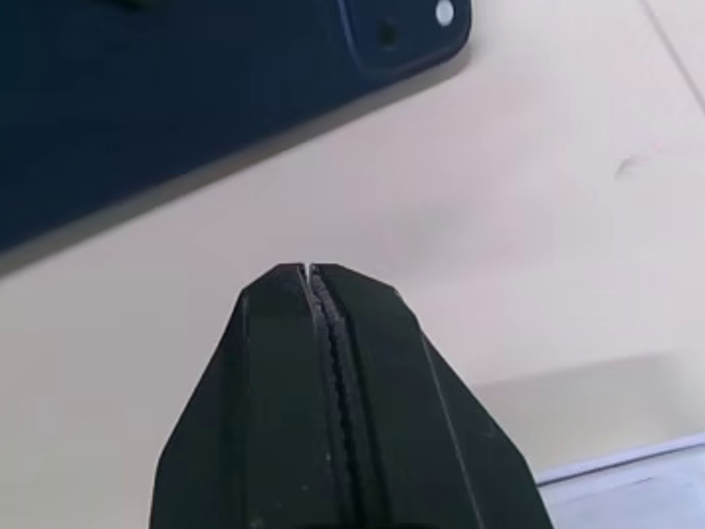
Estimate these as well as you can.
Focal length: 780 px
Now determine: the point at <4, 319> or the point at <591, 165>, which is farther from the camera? The point at <591, 165>, it's more distant.
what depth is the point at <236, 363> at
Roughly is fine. 0.07 metres or so.
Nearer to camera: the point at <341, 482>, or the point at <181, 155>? I'd say the point at <341, 482>.
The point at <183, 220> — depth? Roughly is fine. Estimated at 0.16 metres.
